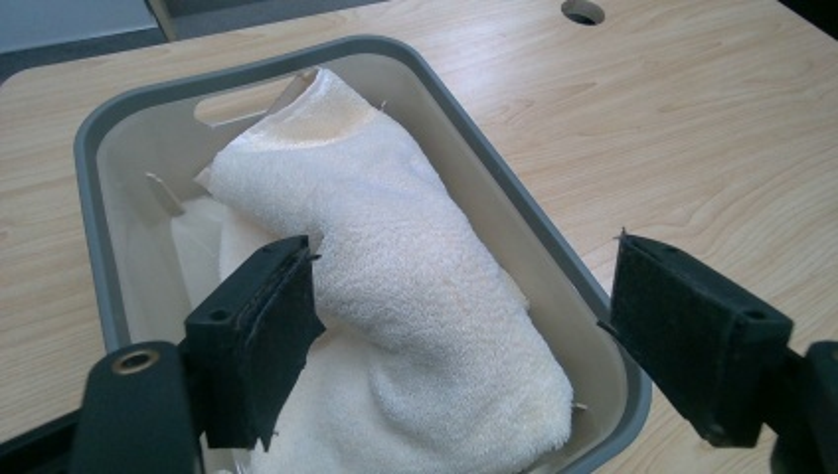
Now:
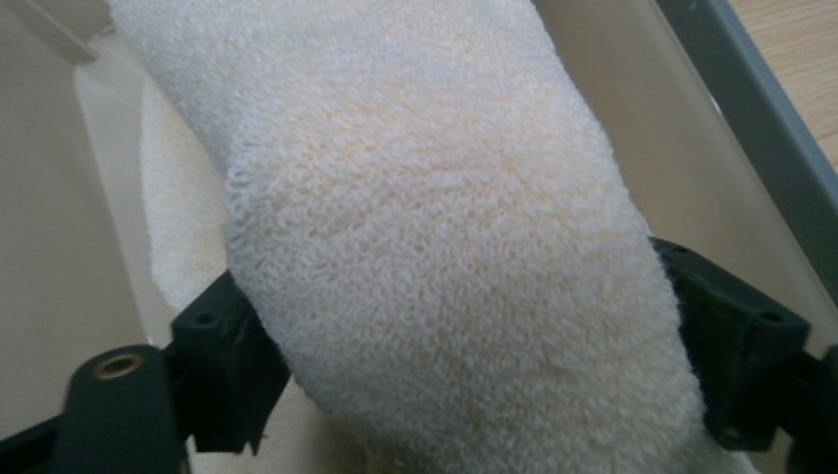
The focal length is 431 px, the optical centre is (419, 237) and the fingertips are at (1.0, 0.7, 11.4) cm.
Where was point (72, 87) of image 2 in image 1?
[169, 229]
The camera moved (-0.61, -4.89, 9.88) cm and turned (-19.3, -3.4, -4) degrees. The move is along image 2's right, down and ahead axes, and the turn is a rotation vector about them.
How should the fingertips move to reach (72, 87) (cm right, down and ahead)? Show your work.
Match in image 1: (169, 229)
Lens distortion: small
With the camera's turn undone = (169, 229) rotated by (19.3, 3.4, 4) degrees = (192, 62)
Disparity in x = 192 - 72 = 120 px
Pixels from centre = 192 - 419 = -227 px
Depth = (focal length * move right - pixels from centre * move ahead) / disparity = (431 * (-0.61) - (-227) * 9.88) / 120 = (-262.91 - (-2242.76)) / 120 = 1979.85 / 120 = 16.5 cm
Right of the camera ≈ -13.5 cm
Down from the camera ≈ -5.8 cm
Offset = (right, down, depth) - fingertips = (-13.5, -5.8, 16.5) - (1.0, 0.7, 11.4) = (-14.5, -6.5, 5.1) cm
If I closed now, would that point be between the fingertips? no
